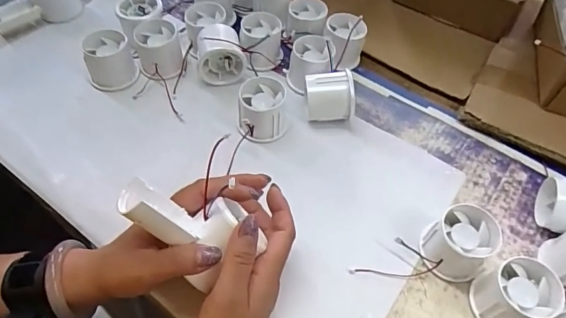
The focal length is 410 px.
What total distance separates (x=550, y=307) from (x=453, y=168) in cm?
16.4

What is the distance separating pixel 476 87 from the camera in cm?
51.4

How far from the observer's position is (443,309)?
36.2 cm

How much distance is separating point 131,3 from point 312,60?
24.5 cm

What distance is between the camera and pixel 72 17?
579mm

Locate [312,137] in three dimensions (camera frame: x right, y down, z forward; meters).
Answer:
(0.033, -0.025, 0.474)

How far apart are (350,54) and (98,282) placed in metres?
0.381

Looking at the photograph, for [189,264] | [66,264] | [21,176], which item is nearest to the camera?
[189,264]

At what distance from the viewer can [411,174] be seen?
1.431 feet

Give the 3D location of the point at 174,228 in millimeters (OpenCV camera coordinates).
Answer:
(-75, 49, 288)

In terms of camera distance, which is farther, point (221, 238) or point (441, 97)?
point (441, 97)

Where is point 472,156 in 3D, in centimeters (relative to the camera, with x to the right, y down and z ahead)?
(21.2, -0.3, 46.3)

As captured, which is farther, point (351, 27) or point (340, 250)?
point (351, 27)

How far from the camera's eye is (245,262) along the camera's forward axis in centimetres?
28.8

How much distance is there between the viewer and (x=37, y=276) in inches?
12.96

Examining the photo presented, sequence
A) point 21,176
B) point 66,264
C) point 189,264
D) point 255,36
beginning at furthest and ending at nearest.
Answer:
point 255,36 > point 21,176 > point 66,264 > point 189,264

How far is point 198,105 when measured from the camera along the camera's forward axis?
484 millimetres

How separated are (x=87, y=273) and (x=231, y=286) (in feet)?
0.393

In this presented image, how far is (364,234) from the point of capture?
39.9 cm

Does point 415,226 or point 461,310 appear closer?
point 461,310

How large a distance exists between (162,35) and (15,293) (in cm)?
31.8

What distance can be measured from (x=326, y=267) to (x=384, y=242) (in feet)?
0.200

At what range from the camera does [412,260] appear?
384 mm
